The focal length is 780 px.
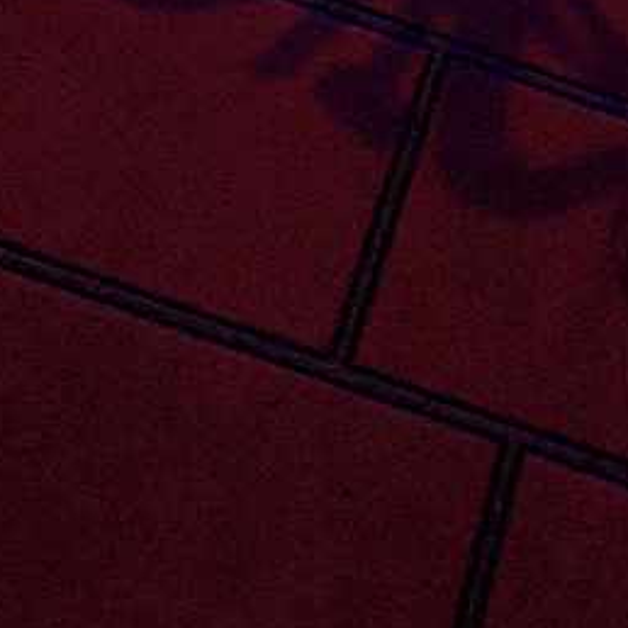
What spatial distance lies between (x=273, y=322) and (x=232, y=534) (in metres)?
0.26

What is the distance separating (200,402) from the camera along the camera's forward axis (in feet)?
3.34

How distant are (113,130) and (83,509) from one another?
1.61 feet

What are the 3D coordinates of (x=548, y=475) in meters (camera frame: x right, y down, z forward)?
(0.30, 0.20, 1.04)

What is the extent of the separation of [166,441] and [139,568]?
0.48 ft

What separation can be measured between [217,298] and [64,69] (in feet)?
1.28

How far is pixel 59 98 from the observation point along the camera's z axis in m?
1.05

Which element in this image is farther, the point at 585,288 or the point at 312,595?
the point at 585,288

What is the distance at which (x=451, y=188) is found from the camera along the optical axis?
3.53 ft

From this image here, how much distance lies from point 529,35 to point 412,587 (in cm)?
78

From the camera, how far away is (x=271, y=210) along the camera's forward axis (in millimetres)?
1055

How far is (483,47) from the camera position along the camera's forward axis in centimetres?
111

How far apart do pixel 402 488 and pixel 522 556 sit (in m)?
0.17

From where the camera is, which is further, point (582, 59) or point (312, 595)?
point (582, 59)

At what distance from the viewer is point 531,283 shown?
107cm

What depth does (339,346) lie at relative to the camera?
1.04 meters

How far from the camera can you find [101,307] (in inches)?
40.3

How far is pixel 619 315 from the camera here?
3.51 ft

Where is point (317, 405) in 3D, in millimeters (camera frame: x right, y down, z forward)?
(6, 109, 1028)

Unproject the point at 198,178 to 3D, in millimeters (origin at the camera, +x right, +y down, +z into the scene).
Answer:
(-157, -190, 1054)
